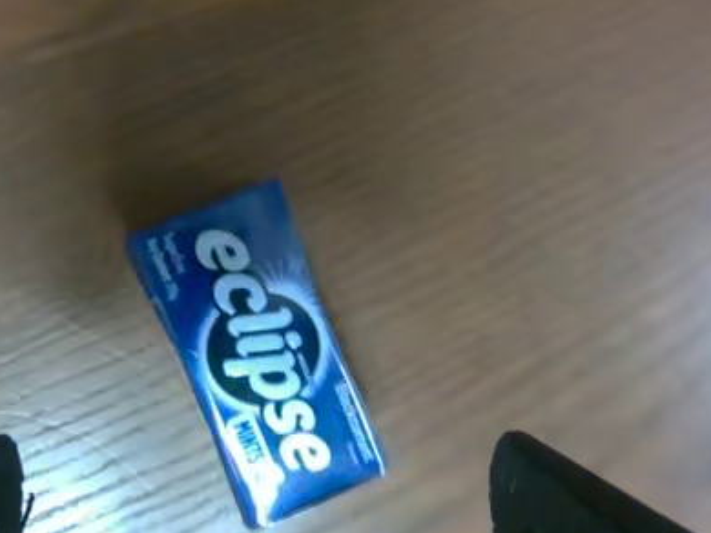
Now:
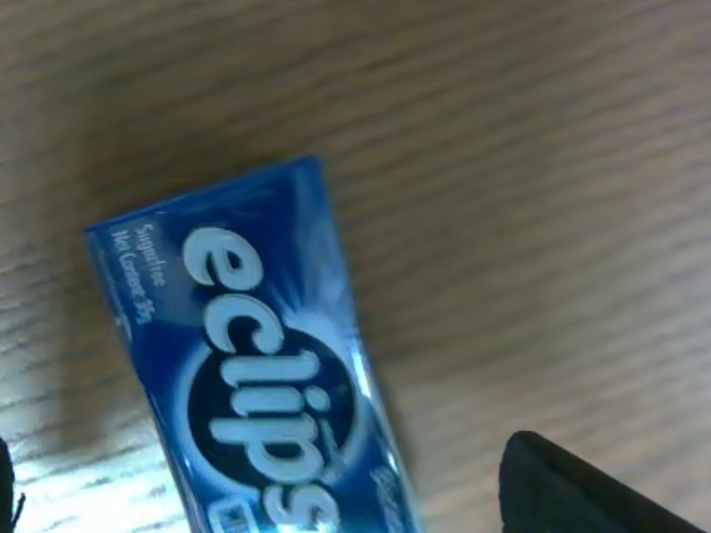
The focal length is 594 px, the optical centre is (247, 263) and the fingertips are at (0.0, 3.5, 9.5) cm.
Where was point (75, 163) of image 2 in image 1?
[104, 195]
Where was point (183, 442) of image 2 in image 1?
[205, 379]
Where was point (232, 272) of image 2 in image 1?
[229, 259]
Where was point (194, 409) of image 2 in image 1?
[211, 355]
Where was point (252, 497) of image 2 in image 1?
[256, 412]
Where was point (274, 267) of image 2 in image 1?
[257, 254]
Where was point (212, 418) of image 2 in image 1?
[224, 360]
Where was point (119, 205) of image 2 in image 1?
[144, 220]
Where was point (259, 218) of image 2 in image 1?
[245, 222]
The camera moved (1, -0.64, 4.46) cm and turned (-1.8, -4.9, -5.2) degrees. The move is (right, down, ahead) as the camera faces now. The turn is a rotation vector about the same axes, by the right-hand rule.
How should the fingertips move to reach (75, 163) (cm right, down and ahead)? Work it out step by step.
Match in image 1: (104, 195)
Lens distortion: small
With the camera's turn undone = (104, 195) rotated by (1.8, 4.9, 5.2) degrees = (164, 167)
Parallax in x = 164 - 75 = 89 px
Pixels from centre = 164 - 247 = -83 px
Depth = (focal length * move right - pixels from centre * move ahead) / parallax = (594 * 1 - (-83) * 4.46) / 89 = (594 - (-370.18)) / 89 = 964.18 / 89 = 10.8 cm
Right of the camera = (x - centre x) * depth / focal length = (75 - 247) * 10.8 / 594 = -3.1 cm
Down from the camera = (y - centre y) * depth / focal length = (163 - 263) * 10.8 / 594 = -1.8 cm
From the fingertips = (right, down, depth) - fingertips = (-3.1, -1.8, 10.8) - (0.0, 3.5, 9.5) = (-3.1, -5.3, 1.3) cm
Would closing now pinch that exact spot? no
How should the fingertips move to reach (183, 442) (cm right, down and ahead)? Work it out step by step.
Match in image 1: (205, 379)
Lens distortion: small
With the camera's turn undone = (205, 379) rotated by (1.8, 4.9, 5.2) degrees = (246, 357)
Parallax in y = 357 - 442 = -85 px
Pixels from centre = 357 - 263 = 94 px
Depth = (focal length * move down - pixels from centre * move ahead) / parallax = (594 * (-0.64) - 94 * 4.46) / (-85) = (-380.16 - 419.24) / (-85) = -799.4 / (-85) = 9.4 cm
Right of the camera = (x - centre x) * depth / focal length = (183 - 247) * 9.4 / 594 = -1.0 cm
Down from the camera = (y - centre y) * depth / focal length = (442 - 263) * 9.4 / 594 = 2.8 cm
From the fingertips = (right, down, depth) - fingertips = (-1.0, 2.8, 9.4) - (0.0, 3.5, 9.5) = (-1.0, -0.7, -0.1) cm
Would closing now pinch that exact spot? yes
